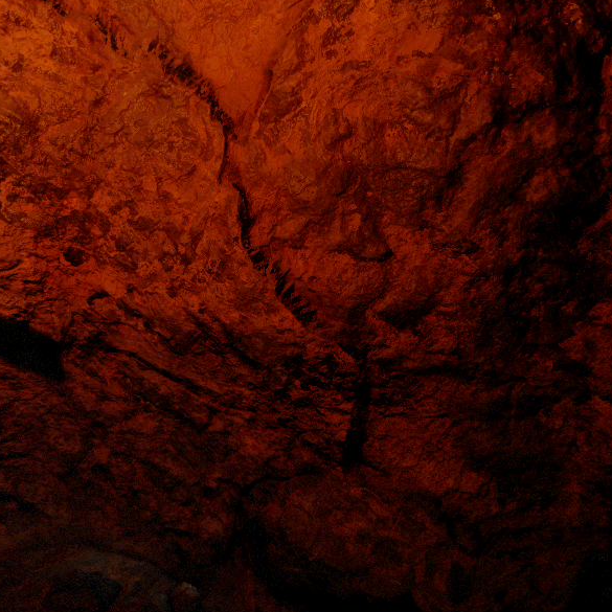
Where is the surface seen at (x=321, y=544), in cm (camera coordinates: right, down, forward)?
(8, 114, 158)

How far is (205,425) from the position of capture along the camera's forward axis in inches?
68.4

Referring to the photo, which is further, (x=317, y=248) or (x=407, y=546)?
(x=407, y=546)

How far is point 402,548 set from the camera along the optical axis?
1.47m

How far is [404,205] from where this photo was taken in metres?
1.23

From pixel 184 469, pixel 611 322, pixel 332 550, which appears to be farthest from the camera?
pixel 184 469

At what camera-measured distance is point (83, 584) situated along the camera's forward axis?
1.77 meters

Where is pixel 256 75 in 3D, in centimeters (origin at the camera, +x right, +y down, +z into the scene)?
(-20, -92, 136)

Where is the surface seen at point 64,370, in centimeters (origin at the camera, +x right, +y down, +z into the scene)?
(-127, 34, 177)

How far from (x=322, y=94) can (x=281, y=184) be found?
0.36m

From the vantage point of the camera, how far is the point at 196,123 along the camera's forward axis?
4.70ft

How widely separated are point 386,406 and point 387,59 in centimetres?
131

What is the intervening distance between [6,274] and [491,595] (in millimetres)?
2616

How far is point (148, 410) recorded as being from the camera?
179 centimetres

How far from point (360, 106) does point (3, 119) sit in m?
1.54

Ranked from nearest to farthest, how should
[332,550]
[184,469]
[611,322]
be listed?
[611,322] < [332,550] < [184,469]

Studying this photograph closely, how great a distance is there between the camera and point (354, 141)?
48.7 inches

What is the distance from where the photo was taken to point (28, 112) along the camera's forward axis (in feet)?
4.93

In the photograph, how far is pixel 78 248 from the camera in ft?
5.42

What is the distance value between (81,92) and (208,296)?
3.60 ft

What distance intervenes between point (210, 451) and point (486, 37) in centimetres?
213

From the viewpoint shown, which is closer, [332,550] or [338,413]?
[338,413]

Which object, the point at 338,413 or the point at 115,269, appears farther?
the point at 115,269
